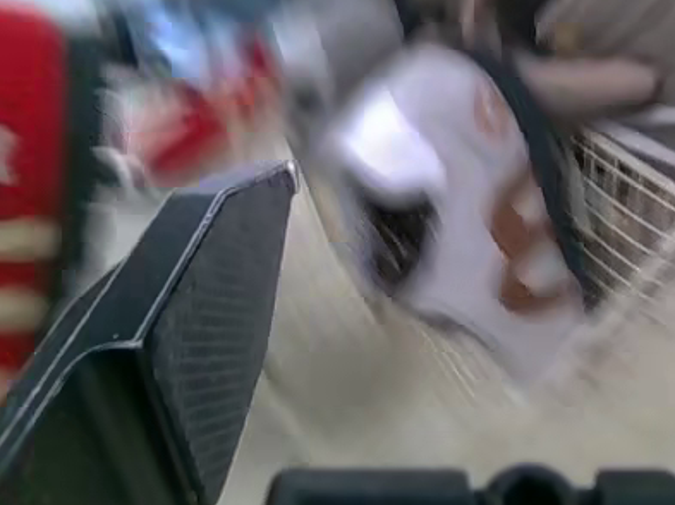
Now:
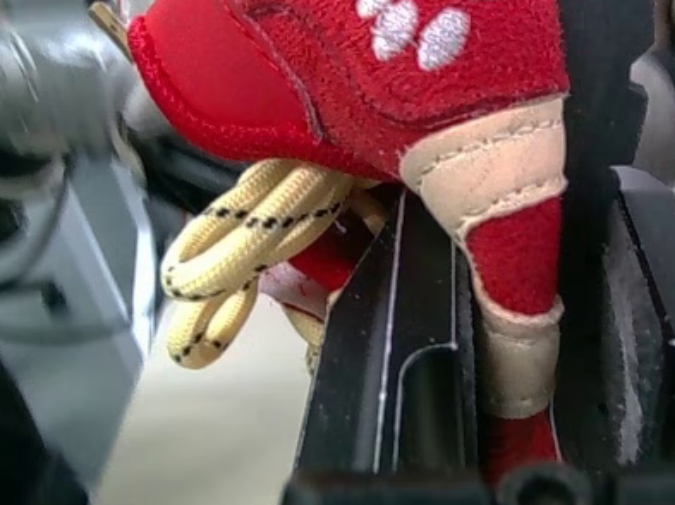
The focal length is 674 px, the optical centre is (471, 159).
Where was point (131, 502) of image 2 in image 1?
hidden
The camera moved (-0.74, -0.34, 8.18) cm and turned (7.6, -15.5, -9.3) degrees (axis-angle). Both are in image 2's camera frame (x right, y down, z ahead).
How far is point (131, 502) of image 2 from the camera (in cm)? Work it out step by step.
Same point in image 1: hidden, so can't triangulate
Depth ≈ 33.9 cm
